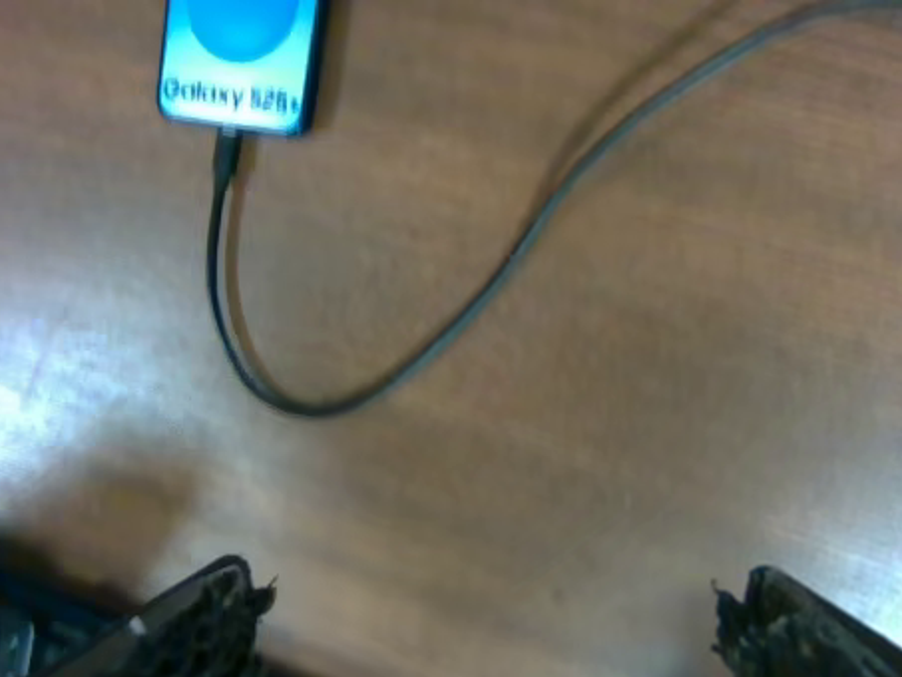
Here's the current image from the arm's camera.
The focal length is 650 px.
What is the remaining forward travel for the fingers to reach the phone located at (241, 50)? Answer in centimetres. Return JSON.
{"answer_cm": 23.8}
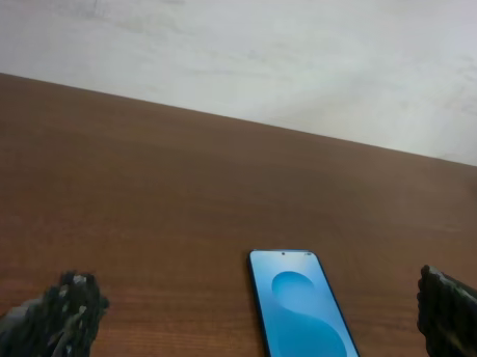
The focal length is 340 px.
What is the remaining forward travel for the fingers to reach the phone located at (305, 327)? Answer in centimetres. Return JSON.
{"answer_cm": 12.3}
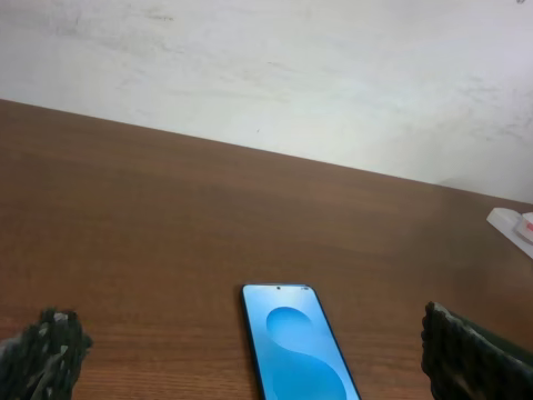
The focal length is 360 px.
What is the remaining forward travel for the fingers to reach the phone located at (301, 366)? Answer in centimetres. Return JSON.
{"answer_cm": 12.4}
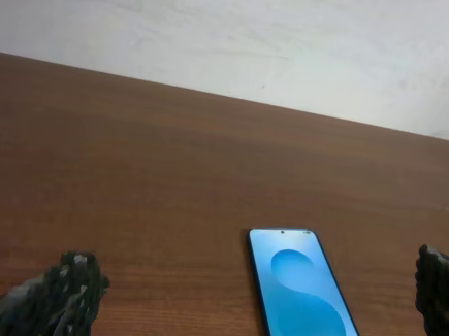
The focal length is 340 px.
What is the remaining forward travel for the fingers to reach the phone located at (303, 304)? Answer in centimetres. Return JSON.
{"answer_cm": 12.5}
